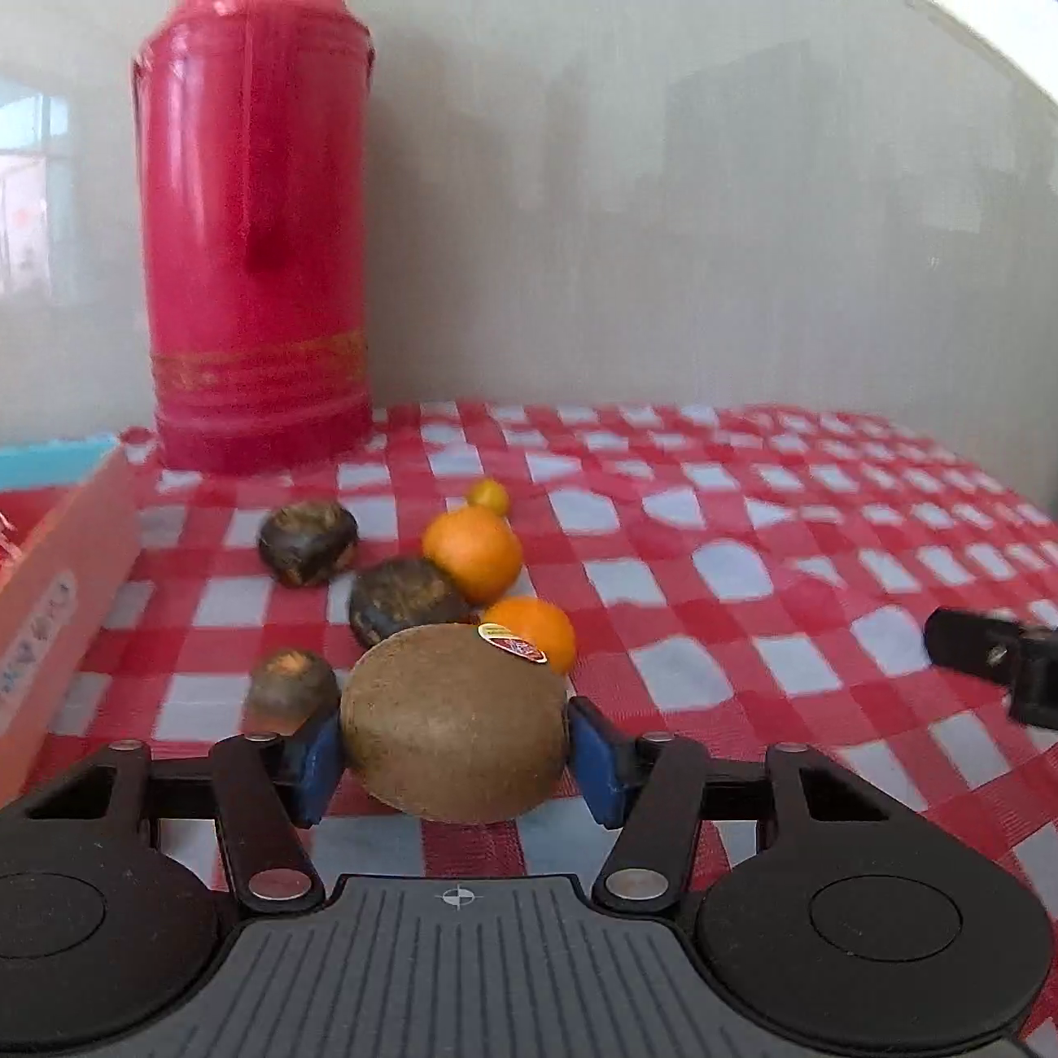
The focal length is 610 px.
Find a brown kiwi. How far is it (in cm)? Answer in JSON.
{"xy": [456, 721], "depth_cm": 12.1}
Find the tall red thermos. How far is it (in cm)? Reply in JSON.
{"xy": [256, 237], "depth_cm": 26.4}
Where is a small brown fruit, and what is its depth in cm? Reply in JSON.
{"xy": [289, 688], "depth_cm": 16.9}
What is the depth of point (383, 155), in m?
0.392
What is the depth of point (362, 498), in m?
0.322
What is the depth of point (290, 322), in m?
0.315
